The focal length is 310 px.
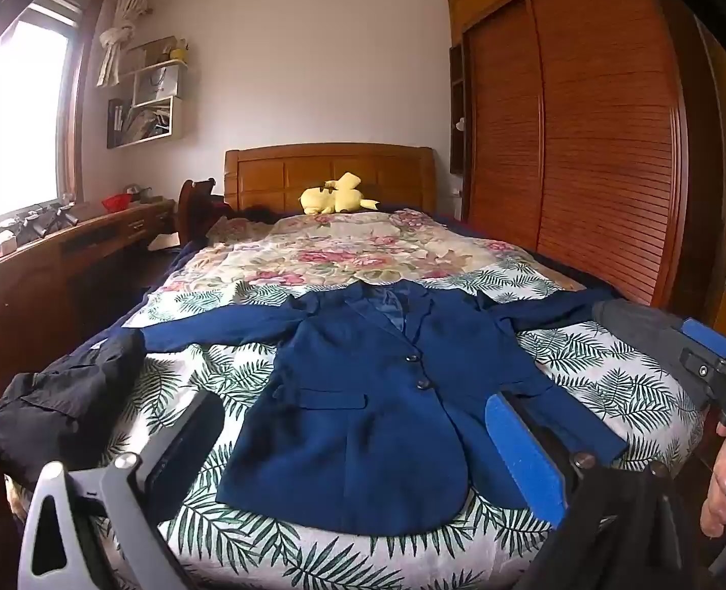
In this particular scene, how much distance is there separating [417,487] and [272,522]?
5.97 inches

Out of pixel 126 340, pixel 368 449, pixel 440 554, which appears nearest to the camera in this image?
pixel 440 554

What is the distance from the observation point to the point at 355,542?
0.736 ft

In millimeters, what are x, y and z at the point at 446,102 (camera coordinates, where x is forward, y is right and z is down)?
(1994, 638, -1471)

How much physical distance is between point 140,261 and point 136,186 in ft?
2.703

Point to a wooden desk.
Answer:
(55, 255)

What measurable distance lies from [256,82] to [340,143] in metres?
0.779

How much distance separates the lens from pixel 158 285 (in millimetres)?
939

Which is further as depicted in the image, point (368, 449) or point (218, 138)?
point (218, 138)

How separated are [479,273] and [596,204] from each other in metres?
0.545

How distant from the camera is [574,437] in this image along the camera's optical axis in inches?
12.25

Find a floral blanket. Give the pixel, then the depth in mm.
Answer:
(359, 255), 1254 mm

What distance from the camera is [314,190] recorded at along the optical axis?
1843 mm

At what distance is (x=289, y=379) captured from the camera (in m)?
0.459

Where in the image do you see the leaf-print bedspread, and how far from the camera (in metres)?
[608, 377], 0.429 metres

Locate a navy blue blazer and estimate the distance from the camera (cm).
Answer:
[374, 413], 39.4 cm

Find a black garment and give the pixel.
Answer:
(55, 402)

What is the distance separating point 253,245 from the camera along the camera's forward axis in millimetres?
1381

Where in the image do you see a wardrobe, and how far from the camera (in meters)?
(588,133), 0.816 meters

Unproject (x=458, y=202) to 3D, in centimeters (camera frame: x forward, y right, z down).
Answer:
(222.2, 72.6, -70.0)

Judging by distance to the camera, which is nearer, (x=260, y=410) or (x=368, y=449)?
(x=368, y=449)

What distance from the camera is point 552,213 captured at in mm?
1114

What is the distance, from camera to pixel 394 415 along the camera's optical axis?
0.389 meters
